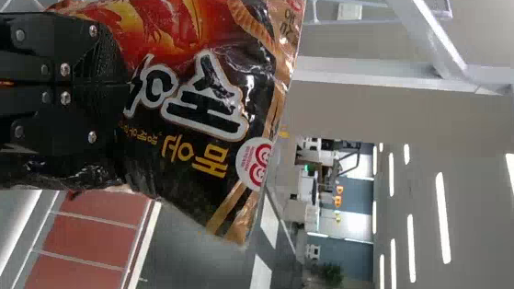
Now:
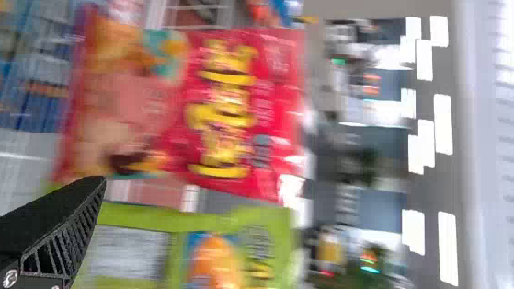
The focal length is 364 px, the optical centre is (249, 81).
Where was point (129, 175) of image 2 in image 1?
out of view
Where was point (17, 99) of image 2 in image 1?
out of view
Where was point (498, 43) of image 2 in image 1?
out of view
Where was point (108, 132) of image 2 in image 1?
out of view
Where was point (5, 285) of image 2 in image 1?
on the gripper
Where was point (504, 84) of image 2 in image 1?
out of view
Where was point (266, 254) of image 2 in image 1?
out of view
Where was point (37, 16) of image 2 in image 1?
out of view
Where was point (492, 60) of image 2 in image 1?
out of view
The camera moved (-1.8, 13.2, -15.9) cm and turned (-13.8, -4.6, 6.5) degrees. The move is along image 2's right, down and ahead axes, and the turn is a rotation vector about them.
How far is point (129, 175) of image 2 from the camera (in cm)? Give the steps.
In image 1: out of view, so can't triangulate
Depth ≈ 28.2 cm
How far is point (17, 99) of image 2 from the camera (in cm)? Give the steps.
In image 1: out of view, so can't triangulate
Depth ≈ 35.7 cm
